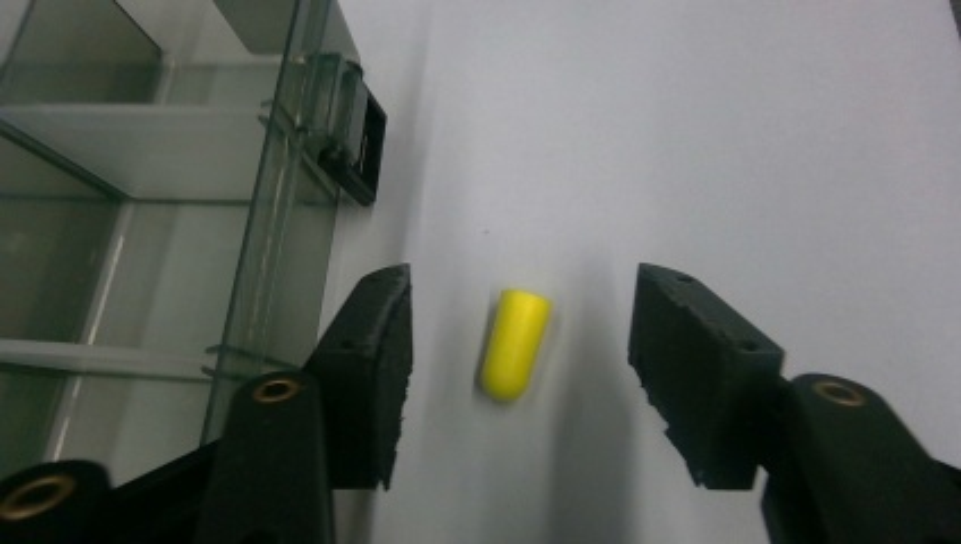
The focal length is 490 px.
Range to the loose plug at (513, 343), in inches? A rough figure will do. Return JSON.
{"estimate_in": 4}

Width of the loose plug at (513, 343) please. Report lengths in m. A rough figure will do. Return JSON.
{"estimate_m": 0.01}

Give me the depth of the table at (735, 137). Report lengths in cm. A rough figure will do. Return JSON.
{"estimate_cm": 13}

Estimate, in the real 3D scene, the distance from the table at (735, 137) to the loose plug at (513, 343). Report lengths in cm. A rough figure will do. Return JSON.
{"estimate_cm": 9}

